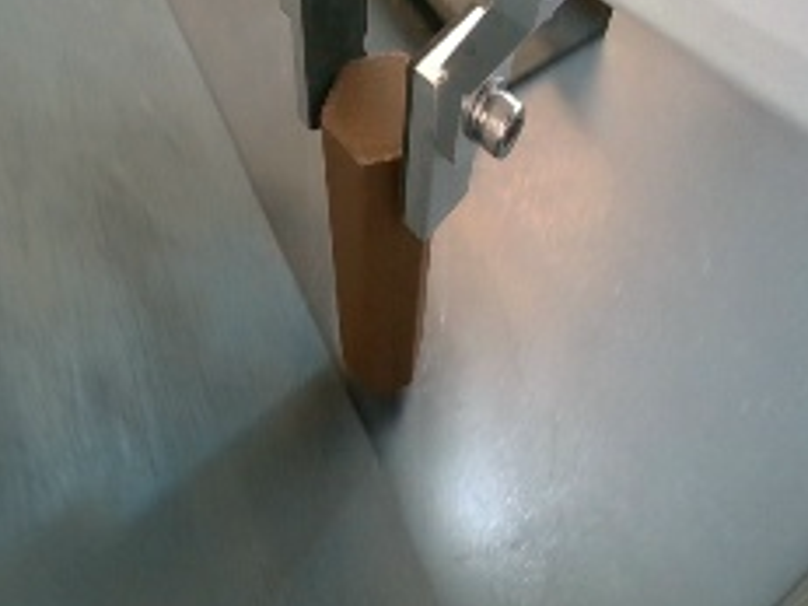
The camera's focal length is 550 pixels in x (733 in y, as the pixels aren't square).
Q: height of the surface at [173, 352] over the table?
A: 6.2 centimeters
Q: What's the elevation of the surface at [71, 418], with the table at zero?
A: 8.5 centimeters
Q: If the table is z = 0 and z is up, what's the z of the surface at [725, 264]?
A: 0.0 centimeters
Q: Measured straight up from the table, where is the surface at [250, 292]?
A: 3.2 centimeters
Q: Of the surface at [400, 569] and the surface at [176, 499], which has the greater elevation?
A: the surface at [176, 499]
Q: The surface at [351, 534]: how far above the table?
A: 3.0 centimeters
